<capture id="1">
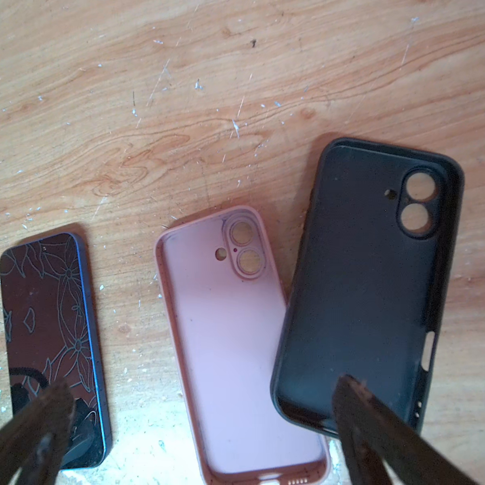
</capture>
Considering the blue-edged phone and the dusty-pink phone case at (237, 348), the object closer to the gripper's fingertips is the dusty-pink phone case.
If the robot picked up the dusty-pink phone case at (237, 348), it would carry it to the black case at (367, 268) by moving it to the right in the frame.
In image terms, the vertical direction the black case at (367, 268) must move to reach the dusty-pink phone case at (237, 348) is down.
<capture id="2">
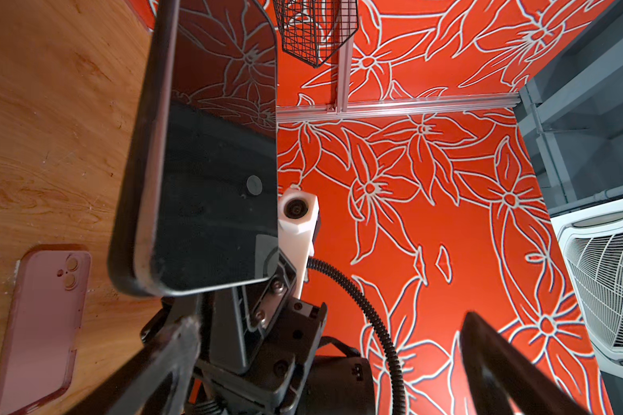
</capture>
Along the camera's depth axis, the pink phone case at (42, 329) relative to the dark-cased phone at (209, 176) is farther.
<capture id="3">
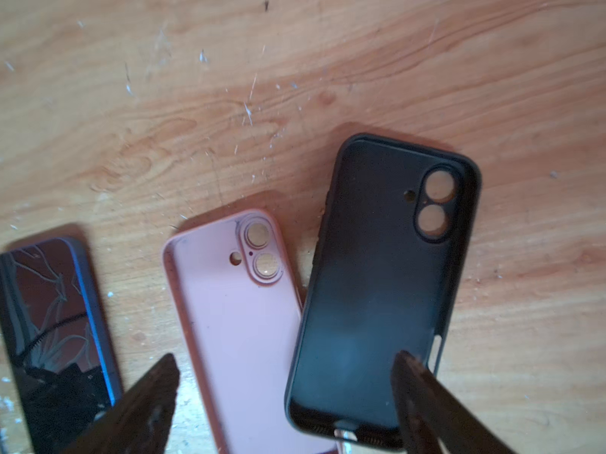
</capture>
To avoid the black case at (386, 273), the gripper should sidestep left.
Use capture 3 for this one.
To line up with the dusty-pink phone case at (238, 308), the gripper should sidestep left.
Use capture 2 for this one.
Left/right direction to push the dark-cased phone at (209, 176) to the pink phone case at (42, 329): left.
